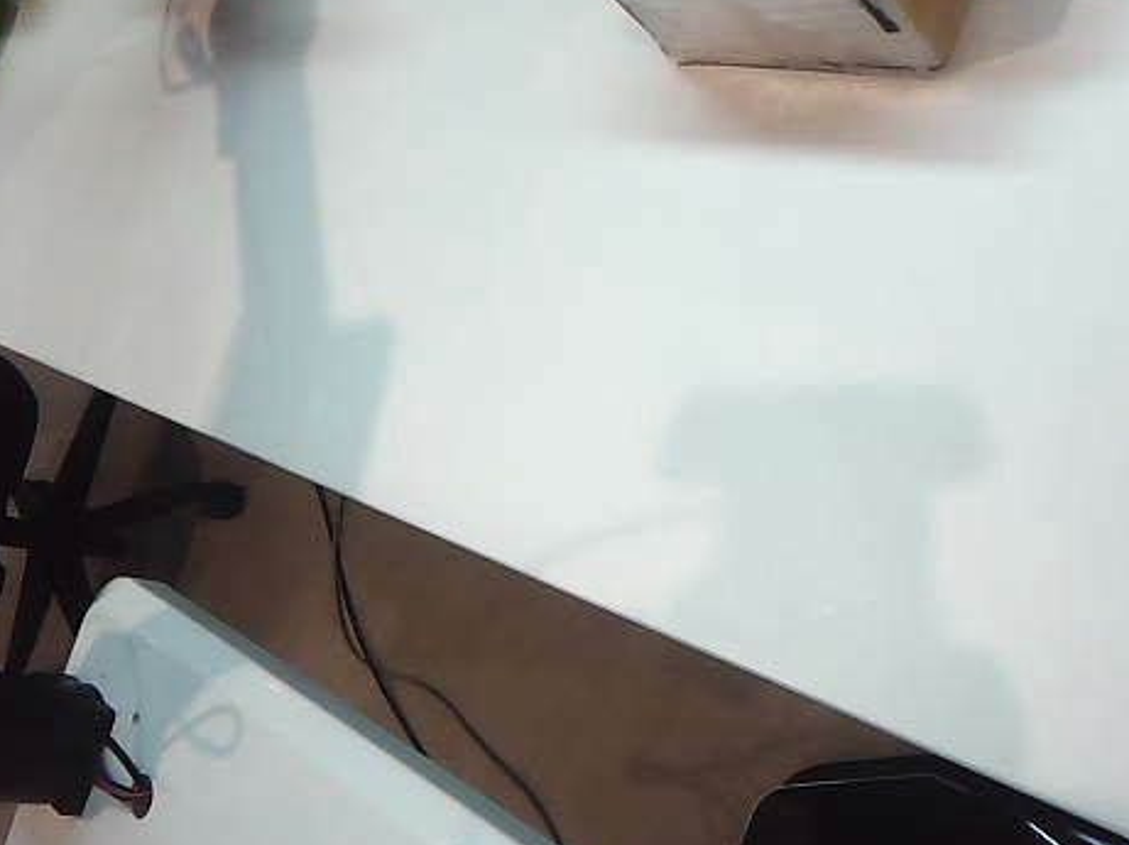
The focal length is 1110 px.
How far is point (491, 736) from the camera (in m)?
1.42
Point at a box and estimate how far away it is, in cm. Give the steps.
Pixel: (750, 20)
Edge pixels: (640, 22), (961, 22)
Size in the image = 961 − 640 = 321 px
Physical size ≈ 9.8 cm
Depth = focal length × physical size ÷ size in the image = 1110 × 9.8 ÷ 321 = 33.9 cm
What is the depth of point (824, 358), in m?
0.33
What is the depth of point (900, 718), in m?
0.29
